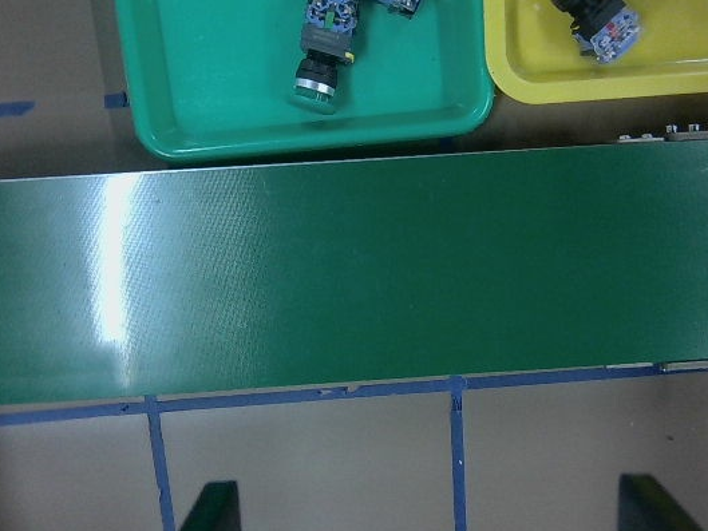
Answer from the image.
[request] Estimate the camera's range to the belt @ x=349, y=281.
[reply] 41.0 cm
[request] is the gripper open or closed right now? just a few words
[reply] it looks open
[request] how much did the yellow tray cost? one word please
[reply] unknown
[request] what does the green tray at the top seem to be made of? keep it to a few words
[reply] smooth, shiny plastic
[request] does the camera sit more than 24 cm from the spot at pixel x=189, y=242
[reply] yes
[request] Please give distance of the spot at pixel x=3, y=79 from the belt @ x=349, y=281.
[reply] 29.6 cm
